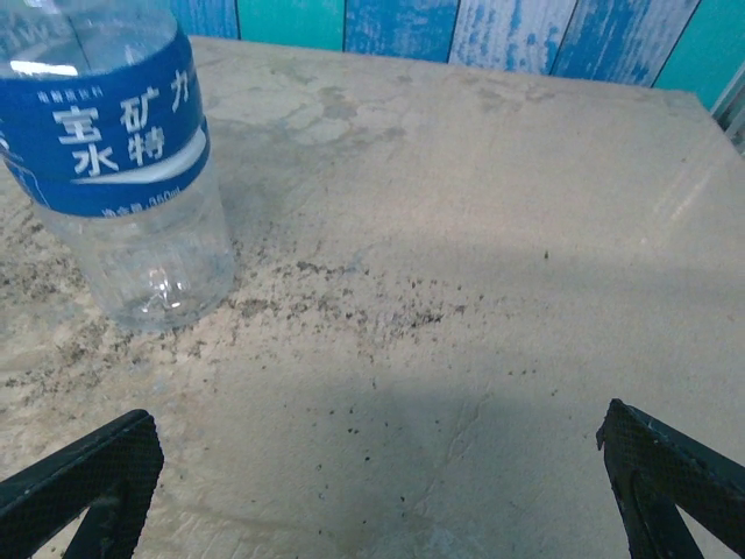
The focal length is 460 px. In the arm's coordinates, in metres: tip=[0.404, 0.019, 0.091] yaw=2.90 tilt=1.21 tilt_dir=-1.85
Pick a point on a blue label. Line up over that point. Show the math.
Blue label: pixel (110, 144)
Spot straight below the gripper: (358, 530)
Offset right in the image: about -0.079 m
Offset up in the image: about 0.075 m
Image right, in the arm's axes = (cos(yaw), sin(yaw)) = (cos(2.90), sin(2.90)) = (-0.971, 0.239)
Image up, in the arm's axes = (-sin(yaw), cos(yaw)) = (-0.239, -0.971)
Move = offset right * image right + offset up * image up = -0.079 * (-0.971, 0.239) + 0.075 * (-0.239, -0.971) = (0.059, -0.092) m
New position = tip + move = (0.404, 0.019) + (0.059, -0.092) = (0.463, -0.073) m
Distance to move = sqrt(0.059^2 + (-0.092)^2) = 0.109 m
Lined up already (within 0.02 m)? 0.109 >= 0.02, so no
